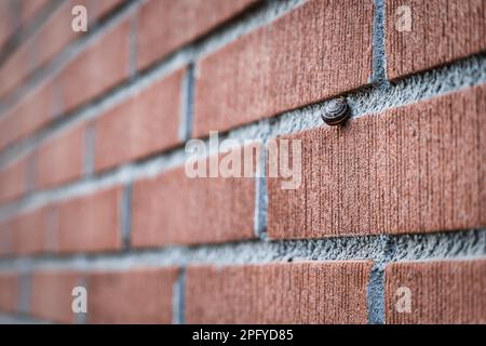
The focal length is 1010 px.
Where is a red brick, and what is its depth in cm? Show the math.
Position in the image: (279, 294)
Endpoints: (186, 296), (365, 290)
Apparent span = √((365 − 186)² + (296 − 290)²) = 179 px
True span ≈ 12.5 cm
Distance = focal length × true span / apparent span = 1010 × 12.5 / 179 = 70.5 cm
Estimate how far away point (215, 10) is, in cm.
79.6
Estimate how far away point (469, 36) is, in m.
0.581
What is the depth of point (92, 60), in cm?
103.0
